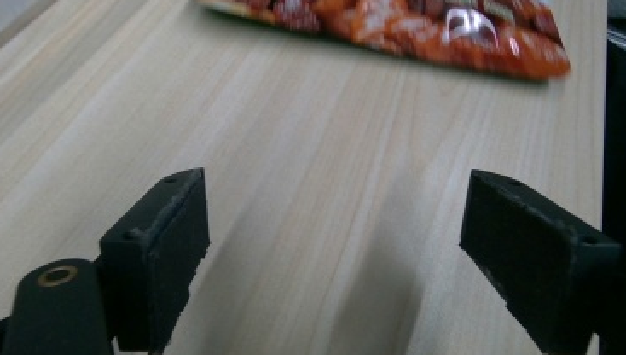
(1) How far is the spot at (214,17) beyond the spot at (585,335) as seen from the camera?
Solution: Something like 85 mm.
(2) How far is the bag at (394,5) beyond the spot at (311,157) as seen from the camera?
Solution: Something like 26 mm.
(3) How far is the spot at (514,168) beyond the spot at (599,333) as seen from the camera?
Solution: Something like 73 mm.
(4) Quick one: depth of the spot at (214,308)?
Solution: Roughly 109 mm from the viewpoint.
